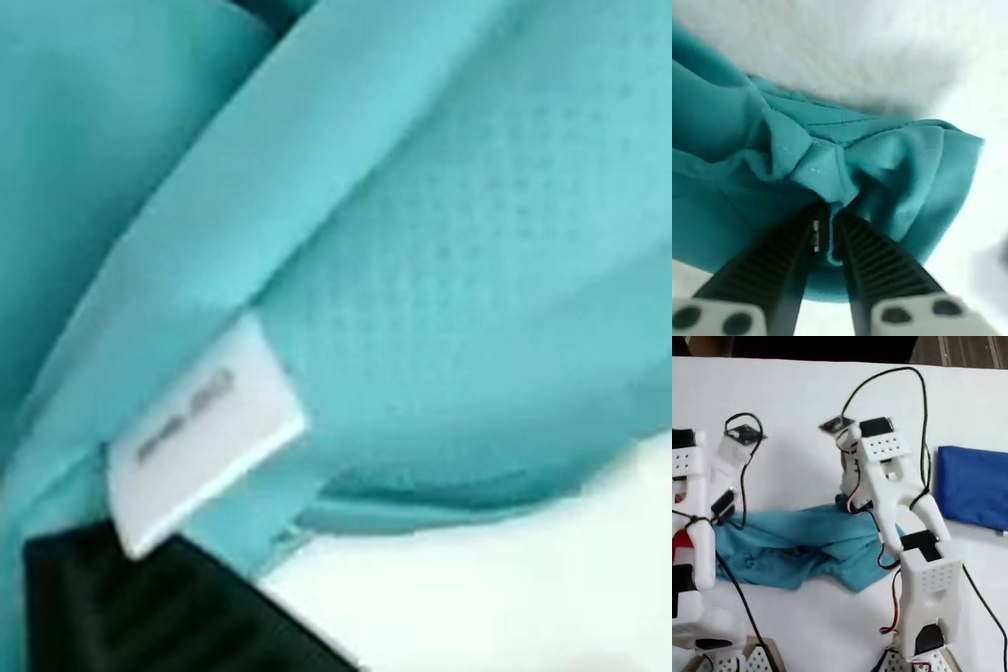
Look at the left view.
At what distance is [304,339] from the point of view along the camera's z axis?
11.9 cm

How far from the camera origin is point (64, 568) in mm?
114

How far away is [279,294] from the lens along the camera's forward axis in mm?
120

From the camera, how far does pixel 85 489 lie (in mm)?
123

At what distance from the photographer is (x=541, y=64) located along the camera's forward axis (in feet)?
0.381

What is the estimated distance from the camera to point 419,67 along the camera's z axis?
0.116 m

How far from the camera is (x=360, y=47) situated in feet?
0.381

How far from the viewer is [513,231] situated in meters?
0.118

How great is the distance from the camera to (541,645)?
9.44 inches
